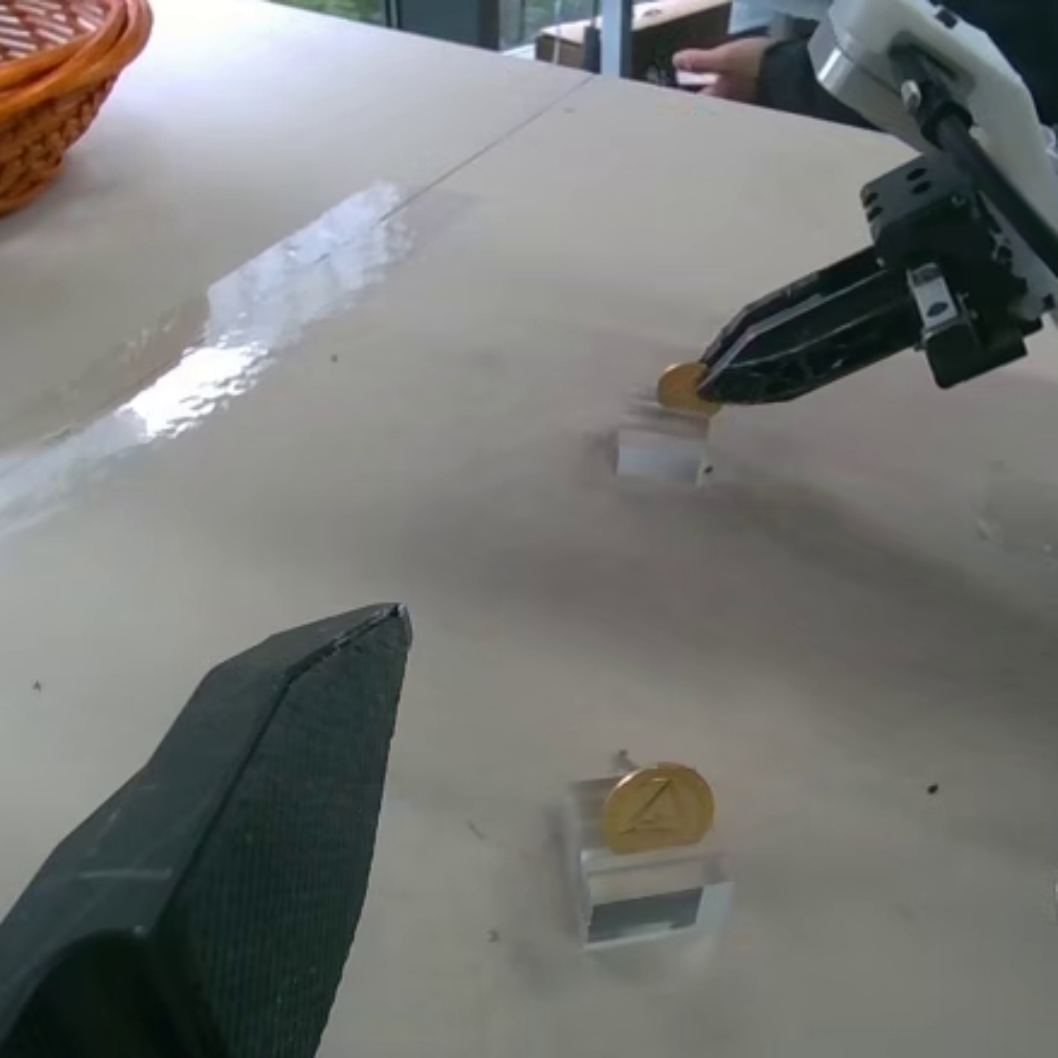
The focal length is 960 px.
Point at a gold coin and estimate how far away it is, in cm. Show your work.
Pixel: (659, 808)
Endpoints: (603, 808), (712, 808)
Apparent size = 712 - 603 = 109 px
Real size ≈ 2.2 cm
Distance = focal length · real size / apparent size = 960 · 2.2 / 109 = 19.4 cm
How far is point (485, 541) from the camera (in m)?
0.27
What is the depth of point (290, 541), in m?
0.26
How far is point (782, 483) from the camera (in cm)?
31.0
